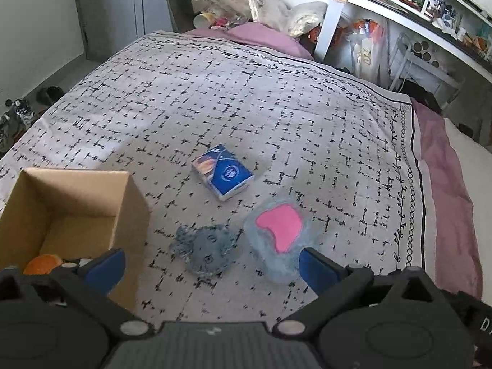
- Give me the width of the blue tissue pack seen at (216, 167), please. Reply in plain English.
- The blue tissue pack seen at (216, 167) has a width of 0.073 m.
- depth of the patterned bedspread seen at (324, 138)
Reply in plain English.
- Looking through the camera, the patterned bedspread seen at (324, 138) is about 0.426 m away.
